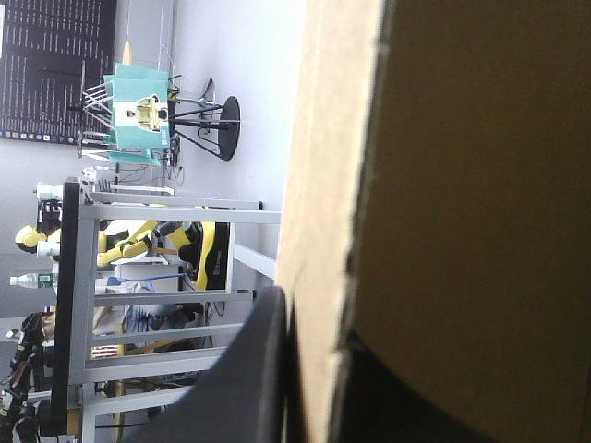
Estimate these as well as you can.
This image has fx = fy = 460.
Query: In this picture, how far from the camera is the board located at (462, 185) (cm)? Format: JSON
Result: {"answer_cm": 8}
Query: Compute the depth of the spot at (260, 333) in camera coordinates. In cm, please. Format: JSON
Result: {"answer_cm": 9}
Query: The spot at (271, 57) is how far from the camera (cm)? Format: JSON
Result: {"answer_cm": 290}
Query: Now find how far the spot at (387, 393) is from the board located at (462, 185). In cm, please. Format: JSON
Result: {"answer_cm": 4}
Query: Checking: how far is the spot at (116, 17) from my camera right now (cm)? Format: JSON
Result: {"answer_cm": 490}
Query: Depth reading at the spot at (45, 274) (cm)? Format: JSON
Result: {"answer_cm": 200}
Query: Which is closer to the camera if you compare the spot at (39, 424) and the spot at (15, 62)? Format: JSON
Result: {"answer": "spot at (39, 424)"}
